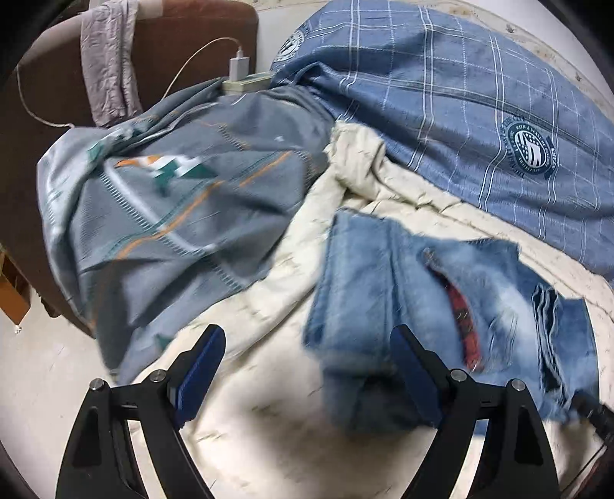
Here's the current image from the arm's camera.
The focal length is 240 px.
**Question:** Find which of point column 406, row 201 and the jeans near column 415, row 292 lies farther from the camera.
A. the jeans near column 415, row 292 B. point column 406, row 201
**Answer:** B

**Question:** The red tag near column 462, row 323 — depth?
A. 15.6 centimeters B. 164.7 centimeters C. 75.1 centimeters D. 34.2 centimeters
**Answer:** A

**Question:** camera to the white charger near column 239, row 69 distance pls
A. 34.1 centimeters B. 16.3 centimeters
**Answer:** A

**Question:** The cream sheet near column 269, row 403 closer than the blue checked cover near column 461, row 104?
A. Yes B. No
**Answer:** A

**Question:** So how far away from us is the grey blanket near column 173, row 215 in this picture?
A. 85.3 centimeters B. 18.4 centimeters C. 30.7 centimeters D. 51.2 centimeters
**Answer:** B

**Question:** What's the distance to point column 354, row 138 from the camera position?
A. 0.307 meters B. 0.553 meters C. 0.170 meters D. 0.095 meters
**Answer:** A

